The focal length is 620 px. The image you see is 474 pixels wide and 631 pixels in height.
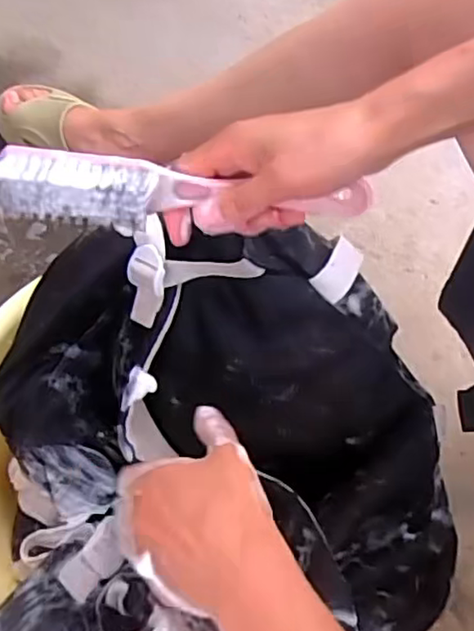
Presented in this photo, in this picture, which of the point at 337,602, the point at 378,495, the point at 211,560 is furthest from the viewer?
the point at 378,495

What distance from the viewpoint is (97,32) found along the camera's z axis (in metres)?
0.800

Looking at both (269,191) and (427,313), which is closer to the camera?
(269,191)

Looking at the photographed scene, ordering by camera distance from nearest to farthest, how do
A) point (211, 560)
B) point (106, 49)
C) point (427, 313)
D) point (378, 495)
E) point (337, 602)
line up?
1. point (211, 560)
2. point (337, 602)
3. point (378, 495)
4. point (427, 313)
5. point (106, 49)

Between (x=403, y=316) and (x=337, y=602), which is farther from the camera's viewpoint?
(x=403, y=316)

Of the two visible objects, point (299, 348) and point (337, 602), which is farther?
point (299, 348)

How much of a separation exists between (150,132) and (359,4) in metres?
0.250

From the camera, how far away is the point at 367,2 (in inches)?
16.32

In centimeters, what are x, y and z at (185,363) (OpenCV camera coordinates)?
(-4.0, 3.5, 48.0)

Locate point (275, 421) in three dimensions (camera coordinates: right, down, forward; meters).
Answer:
(0.029, 0.079, 0.486)

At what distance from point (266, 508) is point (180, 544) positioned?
4.7 centimetres

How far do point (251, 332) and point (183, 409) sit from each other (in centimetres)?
9.3

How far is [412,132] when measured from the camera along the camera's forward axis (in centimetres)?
30.8

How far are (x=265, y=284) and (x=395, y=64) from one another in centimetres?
18.7

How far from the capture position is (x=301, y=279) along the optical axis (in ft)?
1.534

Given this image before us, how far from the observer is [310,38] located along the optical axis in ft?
1.423

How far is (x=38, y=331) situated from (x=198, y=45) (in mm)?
521

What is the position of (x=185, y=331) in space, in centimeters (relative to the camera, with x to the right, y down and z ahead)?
(-3.9, 1.1, 48.0)

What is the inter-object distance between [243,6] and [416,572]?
0.703 meters

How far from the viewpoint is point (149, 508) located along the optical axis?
1.136 ft

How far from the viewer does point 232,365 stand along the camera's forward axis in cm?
47.5

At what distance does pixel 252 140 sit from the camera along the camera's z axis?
0.309m

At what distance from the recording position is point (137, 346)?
49.0cm
